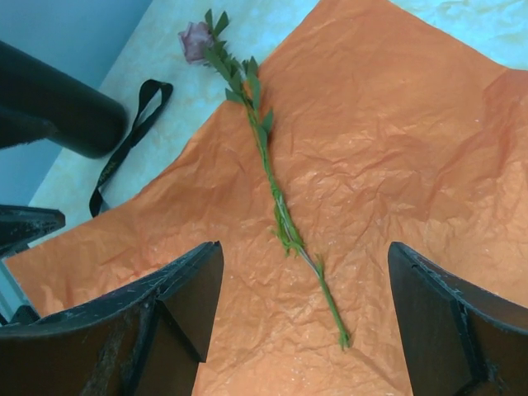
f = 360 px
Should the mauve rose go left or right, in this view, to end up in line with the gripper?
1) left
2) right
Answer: 2) right
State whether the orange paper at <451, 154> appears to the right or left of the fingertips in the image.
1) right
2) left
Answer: 1) right
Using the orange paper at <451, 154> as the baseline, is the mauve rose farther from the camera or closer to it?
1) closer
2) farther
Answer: 2) farther
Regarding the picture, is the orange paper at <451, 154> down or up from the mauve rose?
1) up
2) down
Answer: 2) down
